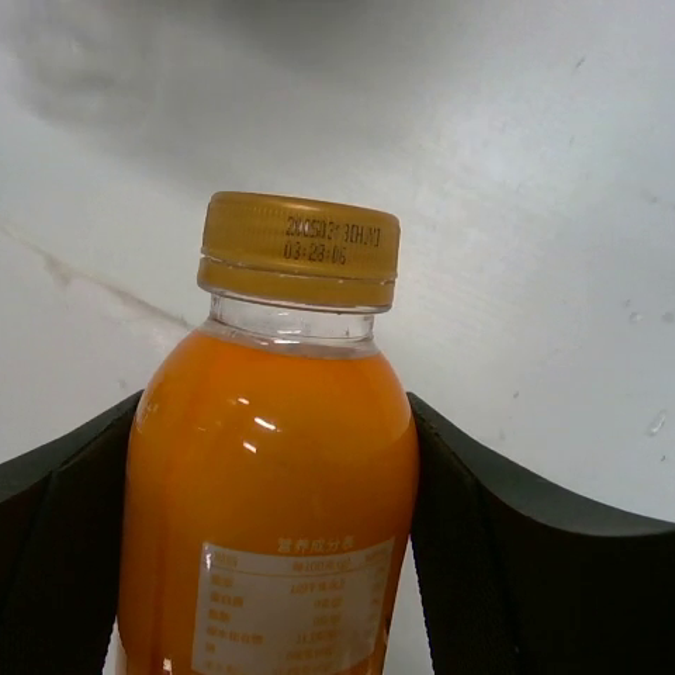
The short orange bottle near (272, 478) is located 54 millimeters from the end effector's fingertips.
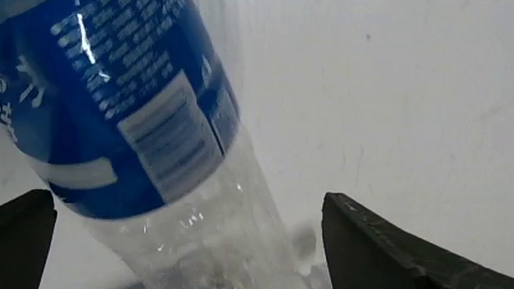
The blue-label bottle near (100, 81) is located 53 millimeters from the end effector's fingertips.
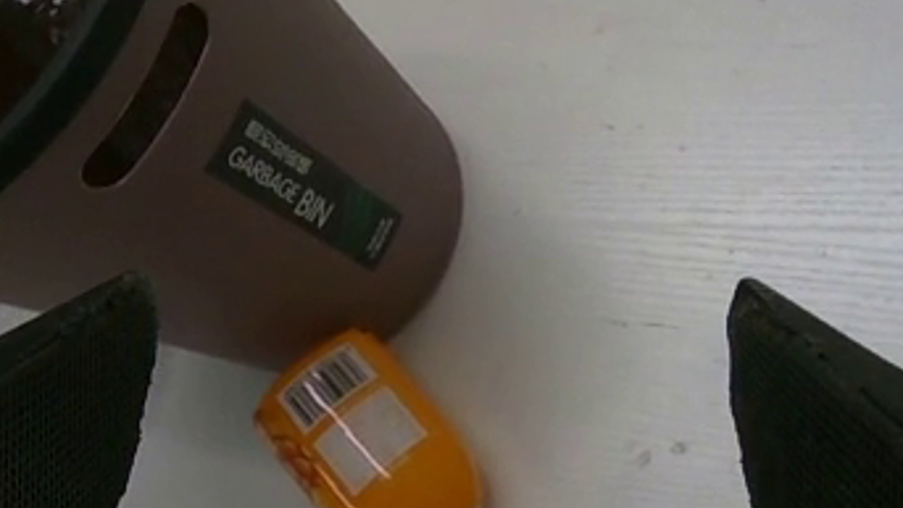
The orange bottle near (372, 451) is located 265 millimeters from the end effector's fingertips.
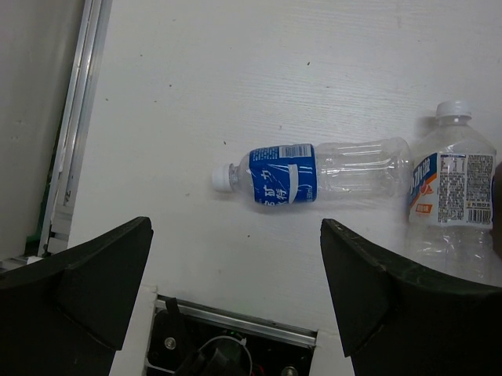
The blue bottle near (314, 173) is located 184 millimeters from the end effector's fingertips.
